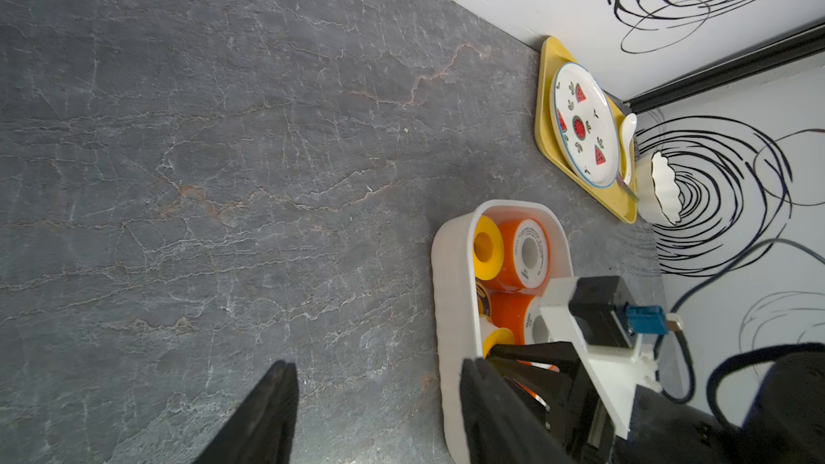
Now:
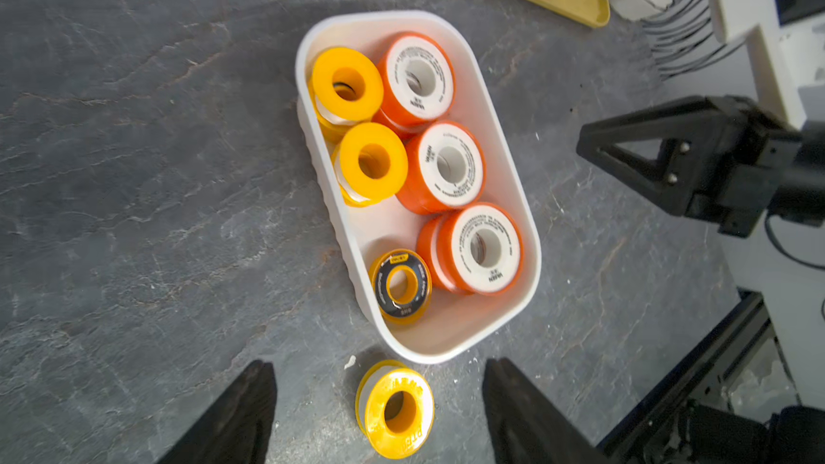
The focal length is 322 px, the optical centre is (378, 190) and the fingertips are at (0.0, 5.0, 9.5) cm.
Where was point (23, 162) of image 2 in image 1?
[245, 246]
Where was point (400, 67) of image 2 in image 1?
[519, 241]
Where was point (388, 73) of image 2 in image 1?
[513, 245]
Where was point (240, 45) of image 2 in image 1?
[401, 182]
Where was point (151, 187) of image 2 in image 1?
[323, 289]
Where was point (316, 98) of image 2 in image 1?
[471, 255]
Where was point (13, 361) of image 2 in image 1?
[195, 431]
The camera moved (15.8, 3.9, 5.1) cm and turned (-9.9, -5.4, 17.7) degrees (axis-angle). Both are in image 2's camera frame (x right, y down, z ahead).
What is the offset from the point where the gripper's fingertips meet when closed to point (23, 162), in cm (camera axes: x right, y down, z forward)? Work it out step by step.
Same point in image 1: (245, 246)
Lens distortion: small
Without the rotation = (245, 246) rotated by (9.9, 5.4, -17.7) degrees = (295, 221)
Disparity in x = 295 - 23 = 272 px
Pixels from centre = 295 - 378 = -83 px
Depth = (focal length * move right - pixels from centre * move ahead) / disparity = (322 * 15.8 - (-83) * 5.1) / 272 = (5087.6 - (-423.3)) / 272 = 5510.9 / 272 = 20.3 cm
Right of the camera = (x - centre x) * depth / focal length = (23 - 378) * 20.3 / 322 = -22.4 cm
Down from the camera = (y - centre y) * depth / focal length = (162 - 190) * 20.3 / 322 = -1.8 cm
Offset = (right, down, depth) - fingertips = (-22.4, -1.8, 20.3) - (0.0, 5.0, 9.5) = (-22.4, -6.8, 10.8) cm
Between the fingers? no
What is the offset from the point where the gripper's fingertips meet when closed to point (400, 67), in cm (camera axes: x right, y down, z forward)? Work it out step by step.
Same point in image 1: (519, 241)
Lens distortion: small
Without the rotation = (519, 241) rotated by (9.9, 5.4, -17.7) degrees = (557, 135)
Disparity in x = 557 - 400 = 157 px
Pixels from centre = 557 - 378 = 179 px
Depth = (focal length * move right - pixels from centre * move ahead) / disparity = (322 * 15.8 - 179 * 5.1) / 157 = (5087.6 - 912.9) / 157 = 4174.7 / 157 = 26.6 cm
Right of the camera ~ 1.9 cm
Down from the camera ~ -9.5 cm
Offset = (right, down, depth) - fingertips = (1.9, -9.5, 26.6) - (0.0, 5.0, 9.5) = (1.9, -14.5, 17.1) cm
Between the fingers? no
